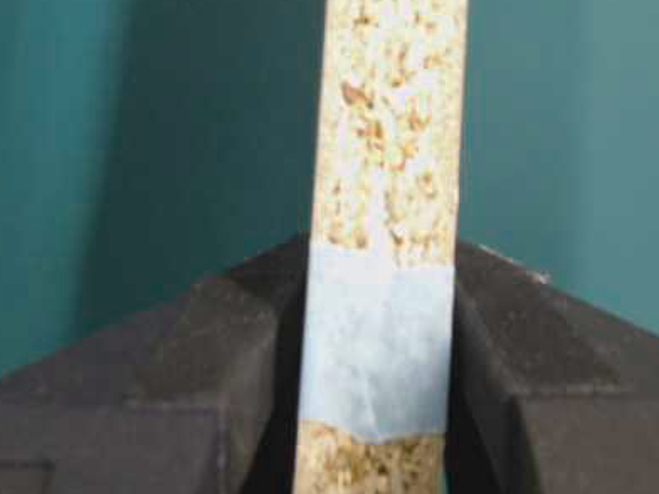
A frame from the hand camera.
Find the depth of point (347, 328).
It's roughly 11.9 cm from the lens.
How far from the camera would you say the speckled board located at (394, 46) is?
Estimated at 12.3 cm.
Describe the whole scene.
A narrow, speckled tan piece that looks like the edge of a particle board runs from the top to the bottom of the view, with a pale bluish-white band across its lower part. Dark gripper jaws sit on either side of it. The background is a plain, blurry teal.
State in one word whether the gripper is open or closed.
Open
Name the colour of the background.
The background is teal.
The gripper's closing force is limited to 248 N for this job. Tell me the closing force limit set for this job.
The closing force limit is 248 N.
